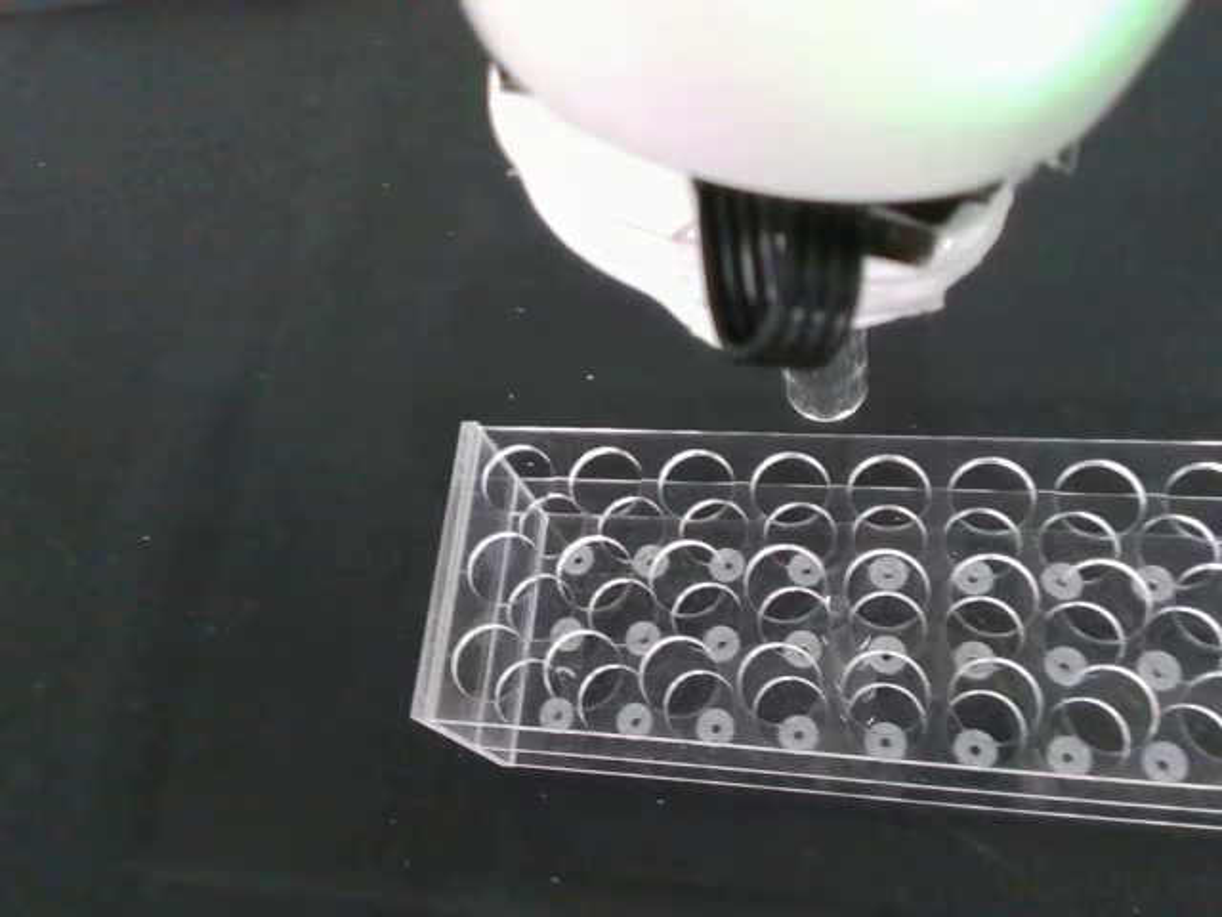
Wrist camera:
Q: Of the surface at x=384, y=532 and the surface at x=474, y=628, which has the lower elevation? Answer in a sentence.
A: The surface at x=384, y=532 is lower.
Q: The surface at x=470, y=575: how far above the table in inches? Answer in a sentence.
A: It's 2.6 inches up.
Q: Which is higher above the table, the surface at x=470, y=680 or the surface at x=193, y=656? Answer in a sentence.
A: It's the surface at x=470, y=680.
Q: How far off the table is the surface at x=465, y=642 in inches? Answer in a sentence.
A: It's 2.5 inches up.
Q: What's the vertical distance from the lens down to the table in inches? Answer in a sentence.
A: It's 13.4 inches up.
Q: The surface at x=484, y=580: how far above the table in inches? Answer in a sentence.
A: Its height is 2.2 inches.
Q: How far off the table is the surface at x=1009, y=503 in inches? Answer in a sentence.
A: Its height is 0.7 inches.
